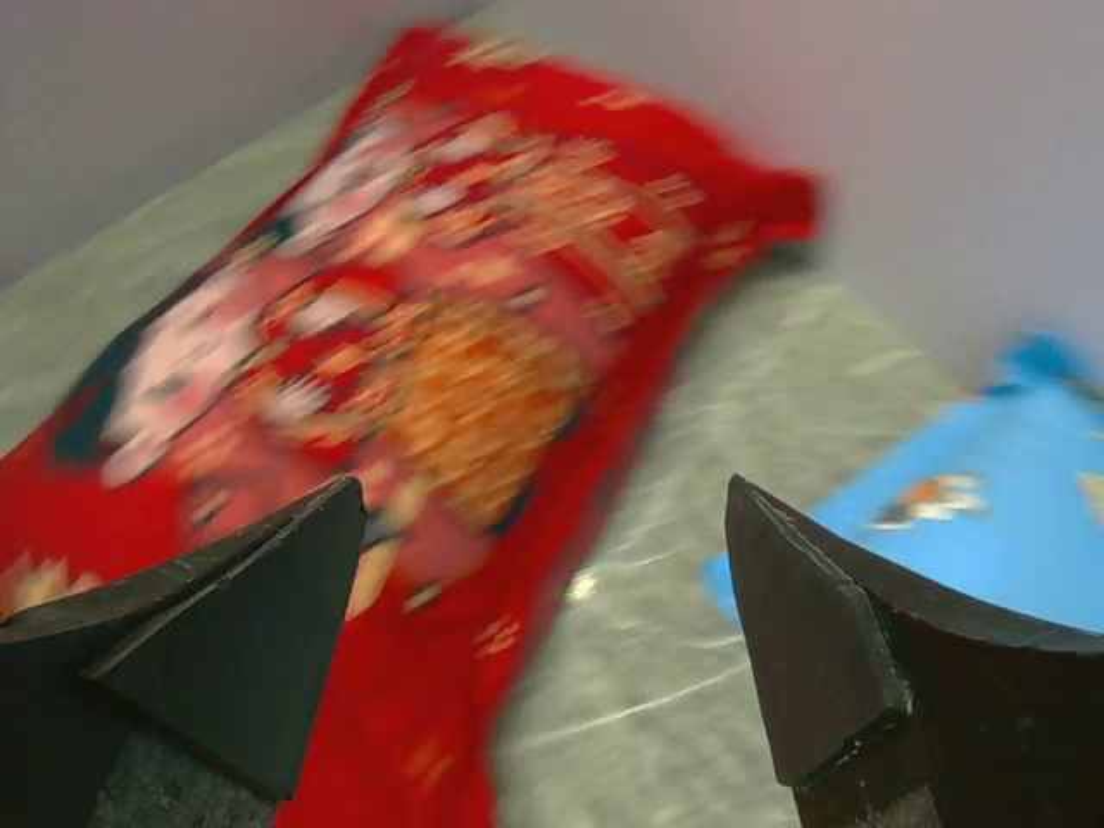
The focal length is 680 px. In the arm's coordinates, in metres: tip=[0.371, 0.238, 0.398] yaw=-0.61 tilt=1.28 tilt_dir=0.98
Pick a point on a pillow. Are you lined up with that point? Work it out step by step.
Pillow: pixel (351, 345)
Going straight down, the gripper lands at: (598, 642)
Error right in the image ≈ -0.140 m
Error up in the image ≈ 0.153 m
Image right, in the arm's axes = (cos(yaw), sin(yaw)) = (cos(-0.61), sin(-0.61)) = (0.820, -0.573)
Image up, in the arm's axes = (-sin(yaw), cos(yaw)) = (0.573, 0.820)
Move = error right · image right + error up · image up = -0.140 · (0.820, -0.573) + 0.153 · (0.573, 0.820) = (-0.027, 0.206) m
New position = tip + move = (0.371, 0.238) + (-0.027, 0.206) = (0.344, 0.444) m
Length of the move = √((-0.027)² + 0.206²) = 0.208 m
Lined up (within 0.02 m)? 0.208 ≥ 0.02, so no
